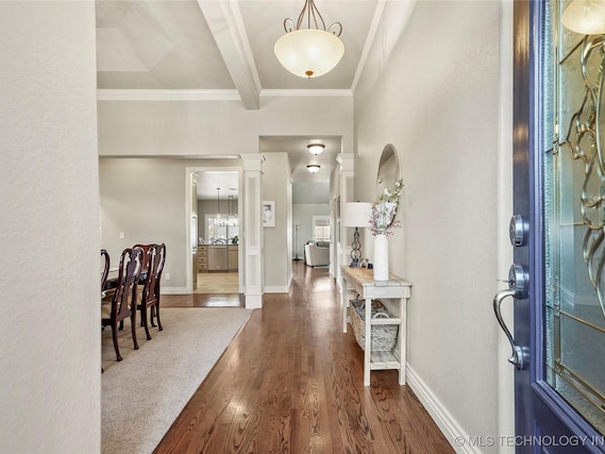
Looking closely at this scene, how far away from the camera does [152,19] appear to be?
3.15 m

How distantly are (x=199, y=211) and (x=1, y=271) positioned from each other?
1159cm

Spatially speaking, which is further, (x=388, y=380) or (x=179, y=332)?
(x=179, y=332)

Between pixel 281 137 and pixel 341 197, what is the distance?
1.29 metres

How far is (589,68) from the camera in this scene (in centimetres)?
63

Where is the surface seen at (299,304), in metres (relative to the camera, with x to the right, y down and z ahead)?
(-0.05, 1.23, 5.19)

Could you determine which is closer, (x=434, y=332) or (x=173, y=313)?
(x=434, y=332)

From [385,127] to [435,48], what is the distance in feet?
3.68

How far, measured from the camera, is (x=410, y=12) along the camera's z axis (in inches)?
90.6

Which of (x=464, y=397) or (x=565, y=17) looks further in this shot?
(x=464, y=397)

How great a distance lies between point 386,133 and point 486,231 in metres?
1.84

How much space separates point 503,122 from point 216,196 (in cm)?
1078

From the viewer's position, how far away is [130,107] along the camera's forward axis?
4.88 meters

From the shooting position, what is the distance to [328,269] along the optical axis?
415 inches

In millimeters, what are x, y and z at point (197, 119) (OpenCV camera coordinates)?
(-1552, -1589, 4873)

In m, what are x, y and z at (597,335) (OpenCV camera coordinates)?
(0.58, 0.21, 0.64)

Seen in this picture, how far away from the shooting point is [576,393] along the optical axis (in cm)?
67

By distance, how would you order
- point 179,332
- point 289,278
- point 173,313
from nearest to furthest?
point 179,332, point 173,313, point 289,278

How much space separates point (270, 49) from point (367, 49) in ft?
3.55

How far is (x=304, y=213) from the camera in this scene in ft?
47.5

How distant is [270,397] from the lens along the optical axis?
7.24 ft

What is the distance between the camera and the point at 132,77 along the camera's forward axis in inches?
173

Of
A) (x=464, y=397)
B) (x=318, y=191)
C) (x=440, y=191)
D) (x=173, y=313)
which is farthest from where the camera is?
(x=318, y=191)
